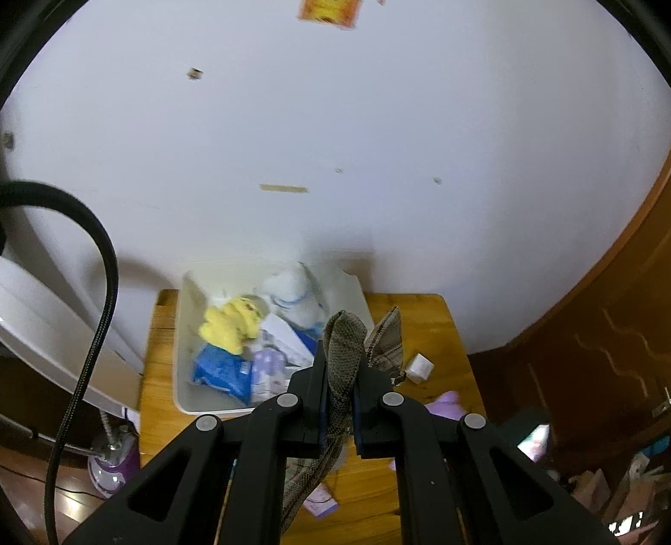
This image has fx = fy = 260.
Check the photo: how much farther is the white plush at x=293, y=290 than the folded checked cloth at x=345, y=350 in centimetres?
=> 29.9
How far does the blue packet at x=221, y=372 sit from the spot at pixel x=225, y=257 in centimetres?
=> 17.8
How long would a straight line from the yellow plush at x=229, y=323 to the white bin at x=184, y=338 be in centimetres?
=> 7.6
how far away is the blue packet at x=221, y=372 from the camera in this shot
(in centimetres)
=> 32.8
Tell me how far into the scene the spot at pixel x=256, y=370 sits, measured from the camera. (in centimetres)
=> 34.6
